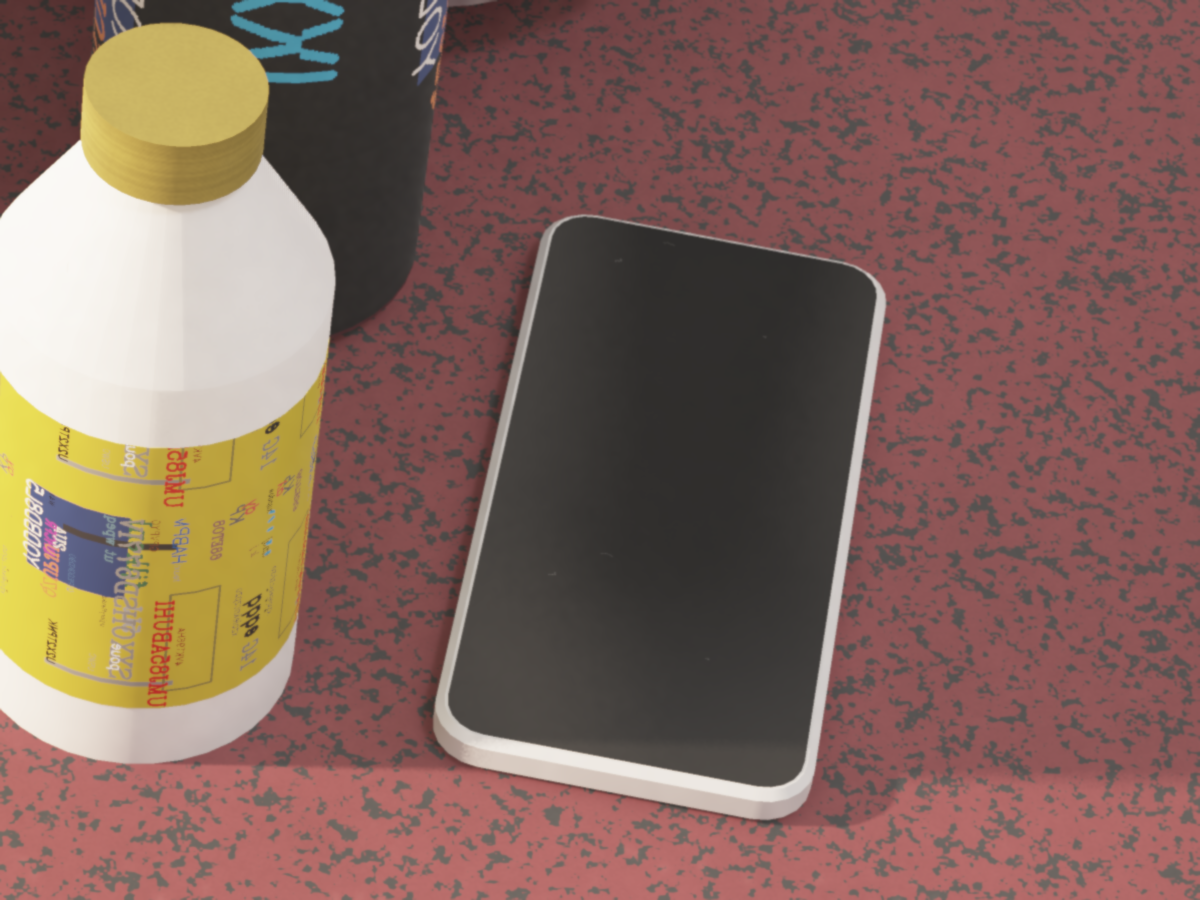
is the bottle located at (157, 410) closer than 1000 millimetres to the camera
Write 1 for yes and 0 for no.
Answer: 1
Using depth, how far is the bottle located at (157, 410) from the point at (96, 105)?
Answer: roughly 53 millimetres
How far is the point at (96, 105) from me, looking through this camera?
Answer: roughly 800 millimetres
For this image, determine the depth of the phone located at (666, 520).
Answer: roughly 928 millimetres
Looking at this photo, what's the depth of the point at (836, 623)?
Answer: roughly 917 millimetres
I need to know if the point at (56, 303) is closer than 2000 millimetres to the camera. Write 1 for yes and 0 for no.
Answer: 1
